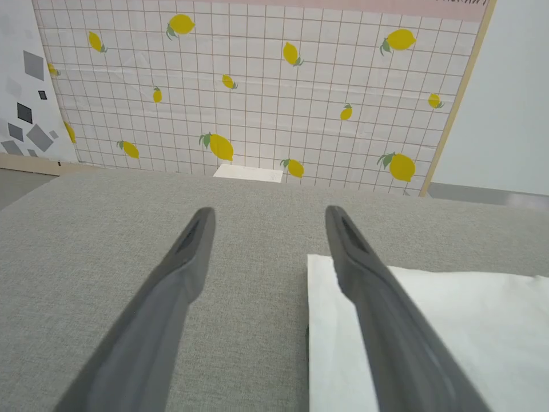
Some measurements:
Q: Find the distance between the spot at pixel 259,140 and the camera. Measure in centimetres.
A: 88.7
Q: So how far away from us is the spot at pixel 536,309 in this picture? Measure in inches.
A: 10.2
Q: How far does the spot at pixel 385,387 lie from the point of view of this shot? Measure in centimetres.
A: 6.3
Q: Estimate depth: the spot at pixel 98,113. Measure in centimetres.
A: 89.3
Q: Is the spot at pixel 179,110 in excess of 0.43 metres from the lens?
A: Yes.
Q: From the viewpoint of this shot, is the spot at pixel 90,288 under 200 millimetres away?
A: No.
